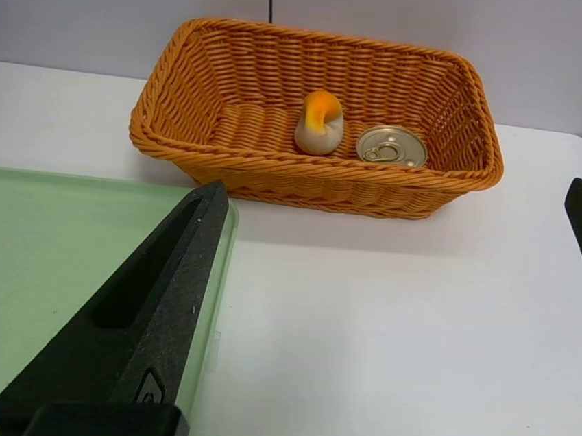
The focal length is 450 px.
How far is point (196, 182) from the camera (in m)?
0.396
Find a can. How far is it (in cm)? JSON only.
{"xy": [388, 143], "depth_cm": 42.2}
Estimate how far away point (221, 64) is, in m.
0.454
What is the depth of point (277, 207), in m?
0.416
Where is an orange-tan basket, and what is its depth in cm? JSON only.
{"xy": [238, 71], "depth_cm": 46.4}
